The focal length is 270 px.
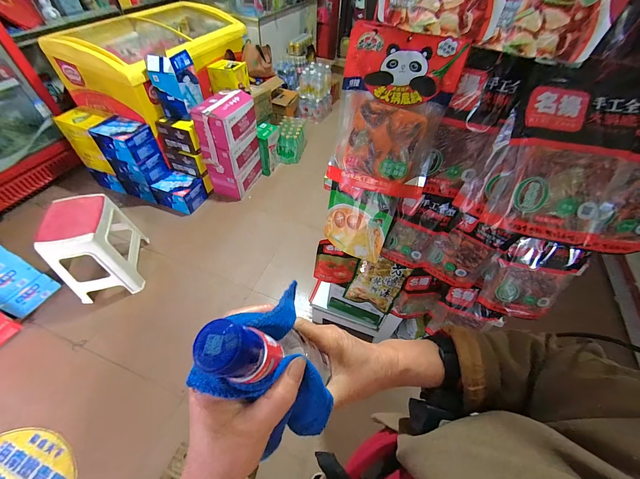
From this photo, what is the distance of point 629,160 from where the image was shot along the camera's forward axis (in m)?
0.392

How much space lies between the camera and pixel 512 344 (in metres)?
0.315

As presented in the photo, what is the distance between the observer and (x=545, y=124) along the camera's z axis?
41.0 centimetres

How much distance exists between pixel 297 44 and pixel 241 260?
2.049 m

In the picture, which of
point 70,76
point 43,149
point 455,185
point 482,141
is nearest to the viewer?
point 482,141

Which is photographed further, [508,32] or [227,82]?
[227,82]

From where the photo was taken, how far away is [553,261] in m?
0.603

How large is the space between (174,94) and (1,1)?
1.244 m

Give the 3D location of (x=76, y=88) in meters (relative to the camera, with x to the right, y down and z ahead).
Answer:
(-1.491, -0.925, 1.664)

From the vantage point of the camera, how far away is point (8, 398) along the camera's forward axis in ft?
3.620

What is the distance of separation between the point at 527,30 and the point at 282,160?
1.960m

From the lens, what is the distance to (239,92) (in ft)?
5.586

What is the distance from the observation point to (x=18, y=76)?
5.377 ft

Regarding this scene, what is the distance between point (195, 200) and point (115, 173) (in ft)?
1.677

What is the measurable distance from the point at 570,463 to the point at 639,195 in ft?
1.589

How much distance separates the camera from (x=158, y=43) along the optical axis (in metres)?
1.828

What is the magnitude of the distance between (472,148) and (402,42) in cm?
22.0

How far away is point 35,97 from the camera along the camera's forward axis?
1.692 meters

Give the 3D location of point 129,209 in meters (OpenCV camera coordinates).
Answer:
(-1.248, -0.195, 1.777)

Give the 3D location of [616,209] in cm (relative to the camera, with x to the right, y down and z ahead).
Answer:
(49.3, -5.1, 45.1)

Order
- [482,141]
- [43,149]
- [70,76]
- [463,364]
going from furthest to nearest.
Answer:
[43,149] > [70,76] > [482,141] > [463,364]

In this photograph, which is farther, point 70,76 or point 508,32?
point 70,76
